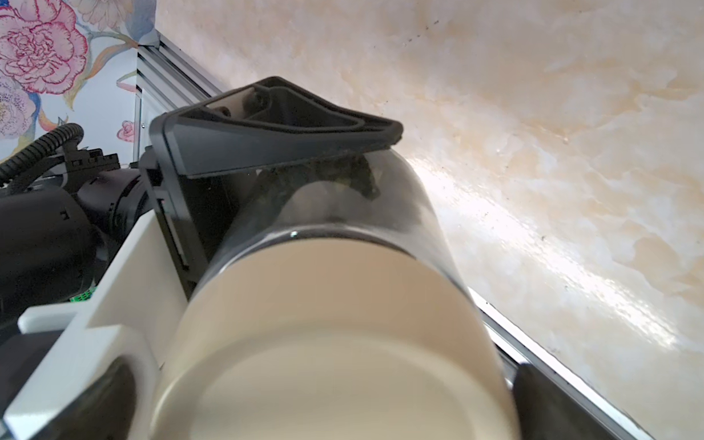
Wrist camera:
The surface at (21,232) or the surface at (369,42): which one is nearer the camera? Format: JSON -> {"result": "surface at (21,232)"}
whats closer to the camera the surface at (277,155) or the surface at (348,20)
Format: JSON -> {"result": "surface at (277,155)"}
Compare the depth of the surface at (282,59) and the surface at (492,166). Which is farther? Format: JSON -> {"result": "surface at (282,59)"}
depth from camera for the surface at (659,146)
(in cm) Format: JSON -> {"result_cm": 25.4}
